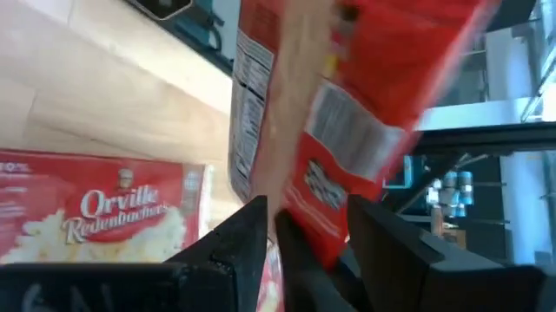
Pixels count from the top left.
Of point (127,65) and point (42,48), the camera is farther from point (127,65).
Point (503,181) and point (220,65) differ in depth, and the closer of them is point (220,65).
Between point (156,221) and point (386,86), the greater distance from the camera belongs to point (156,221).
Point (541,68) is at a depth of 305 centimetres.
